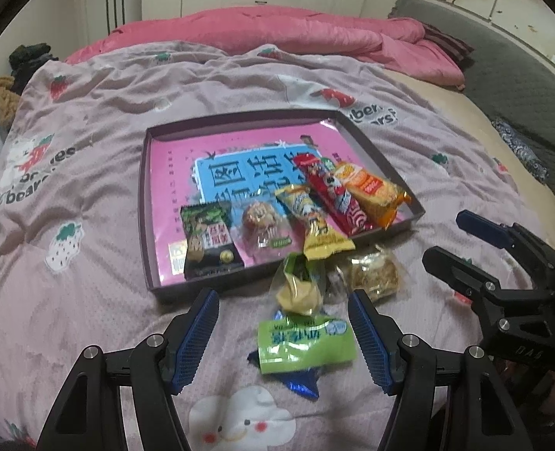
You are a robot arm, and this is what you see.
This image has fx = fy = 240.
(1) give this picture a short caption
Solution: colourful packets in and around a tray
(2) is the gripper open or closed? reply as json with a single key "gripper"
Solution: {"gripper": "open"}
(3) Does the light-green foil packet at pixel (306, 343) lie farther from the camera than the point at (288, 170)?
Solution: No.
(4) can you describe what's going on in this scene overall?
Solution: a shallow tray with a pink and blue inside sits on a pale patterned cloth, holding several colourful packets. a few more packets lie on the cloth just in front of it, and dark gripper fingers reach in from the bottom of the view. there's some reddish-pink fabric in the background.
